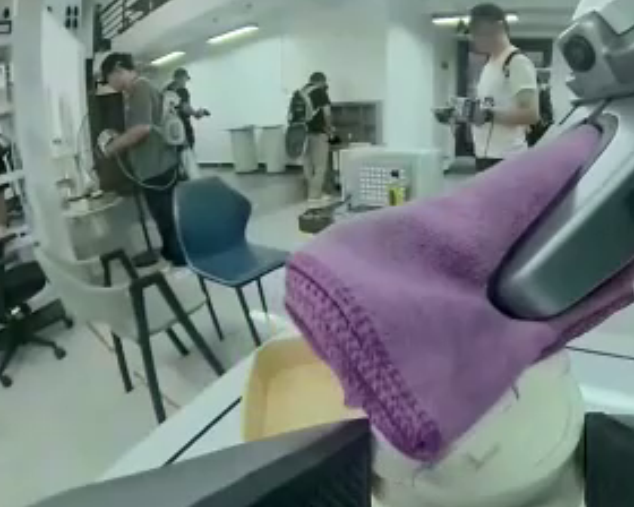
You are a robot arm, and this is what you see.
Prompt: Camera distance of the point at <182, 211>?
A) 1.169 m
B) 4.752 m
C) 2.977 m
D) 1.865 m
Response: D

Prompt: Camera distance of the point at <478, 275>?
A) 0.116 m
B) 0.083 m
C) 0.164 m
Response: A

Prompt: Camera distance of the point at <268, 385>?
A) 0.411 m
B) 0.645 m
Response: A

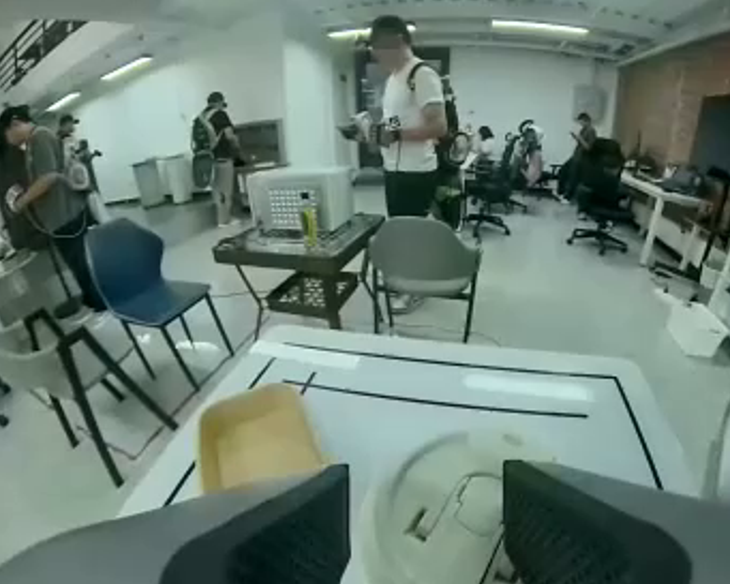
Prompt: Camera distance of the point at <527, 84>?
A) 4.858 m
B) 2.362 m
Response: A

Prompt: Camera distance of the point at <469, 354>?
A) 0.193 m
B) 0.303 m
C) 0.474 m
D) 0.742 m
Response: C

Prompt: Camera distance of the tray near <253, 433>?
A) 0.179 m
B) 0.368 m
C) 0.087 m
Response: B

